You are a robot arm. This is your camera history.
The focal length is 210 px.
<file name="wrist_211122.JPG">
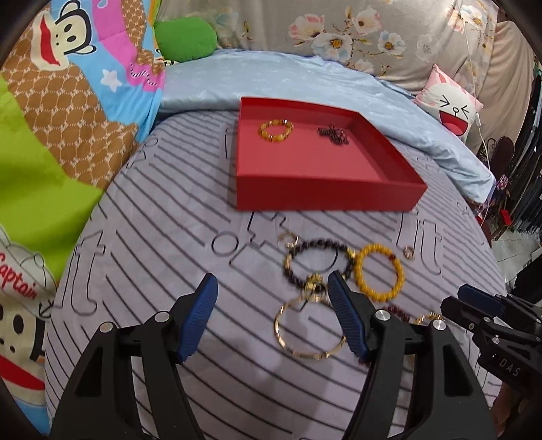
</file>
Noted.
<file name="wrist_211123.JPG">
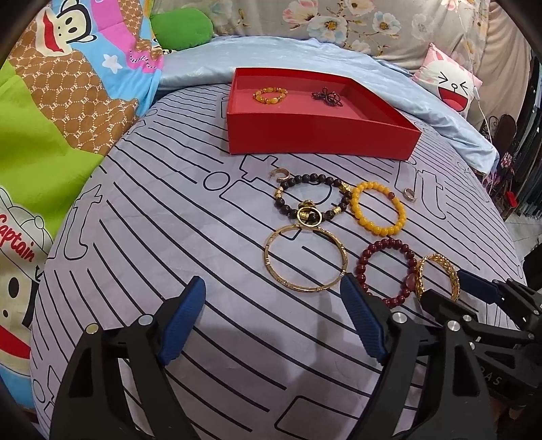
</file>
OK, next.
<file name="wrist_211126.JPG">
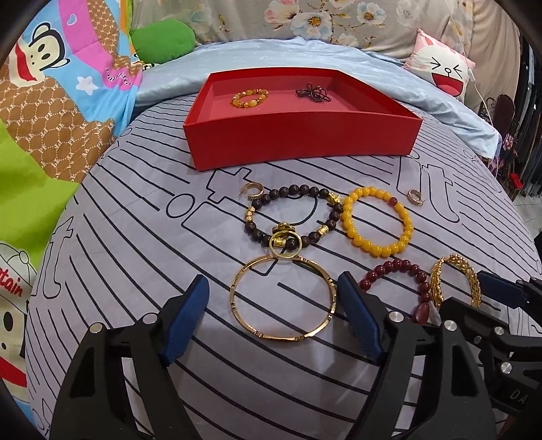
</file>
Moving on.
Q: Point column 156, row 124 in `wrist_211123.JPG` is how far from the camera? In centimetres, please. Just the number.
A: 25.5
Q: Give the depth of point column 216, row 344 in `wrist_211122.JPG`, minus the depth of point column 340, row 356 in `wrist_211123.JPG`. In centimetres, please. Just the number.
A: 2.8
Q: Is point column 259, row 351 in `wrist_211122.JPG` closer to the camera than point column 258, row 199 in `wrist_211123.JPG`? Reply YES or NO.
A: YES
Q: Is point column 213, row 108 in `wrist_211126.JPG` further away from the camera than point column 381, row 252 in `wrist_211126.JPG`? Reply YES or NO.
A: YES
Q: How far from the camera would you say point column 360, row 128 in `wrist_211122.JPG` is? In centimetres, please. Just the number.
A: 35.9
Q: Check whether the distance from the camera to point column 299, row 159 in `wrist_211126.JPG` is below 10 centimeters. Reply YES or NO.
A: NO
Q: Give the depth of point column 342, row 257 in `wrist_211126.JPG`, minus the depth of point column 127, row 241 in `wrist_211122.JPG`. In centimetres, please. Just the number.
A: -4.5
